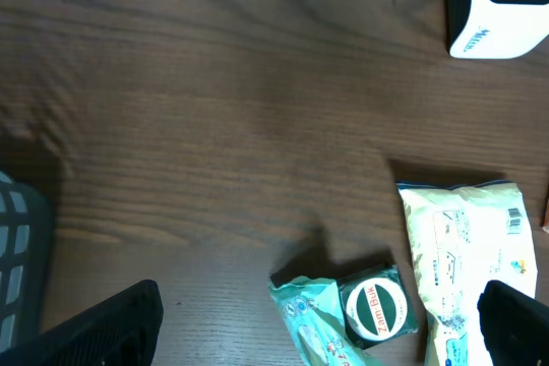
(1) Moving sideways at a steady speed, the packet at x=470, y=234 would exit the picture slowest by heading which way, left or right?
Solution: left
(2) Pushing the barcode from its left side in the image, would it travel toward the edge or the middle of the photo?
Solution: the edge
